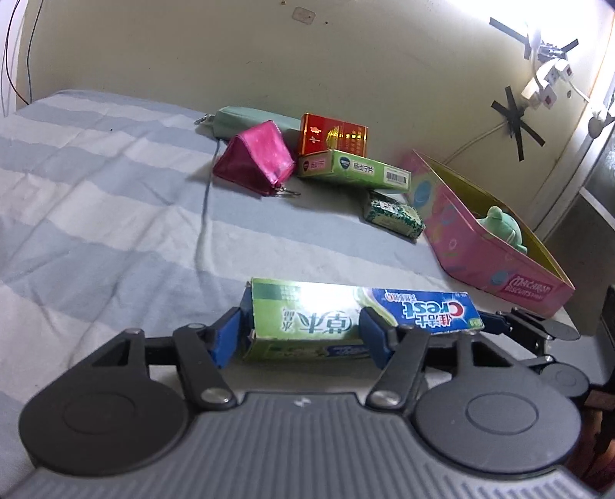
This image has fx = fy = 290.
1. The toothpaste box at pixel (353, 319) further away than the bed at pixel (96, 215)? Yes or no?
No
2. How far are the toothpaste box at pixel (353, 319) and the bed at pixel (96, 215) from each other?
Roughly 19.4 centimetres.
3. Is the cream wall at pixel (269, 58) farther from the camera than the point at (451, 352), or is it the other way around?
My answer is the cream wall at pixel (269, 58).
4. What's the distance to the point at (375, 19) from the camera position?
The camera is 34.1 centimetres from the point at (375, 19).
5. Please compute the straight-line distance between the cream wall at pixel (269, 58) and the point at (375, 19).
Best guess: 18.6 centimetres.
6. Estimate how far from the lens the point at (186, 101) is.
Depth: 40.8 centimetres.
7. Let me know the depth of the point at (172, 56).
Close to 35.1 centimetres.
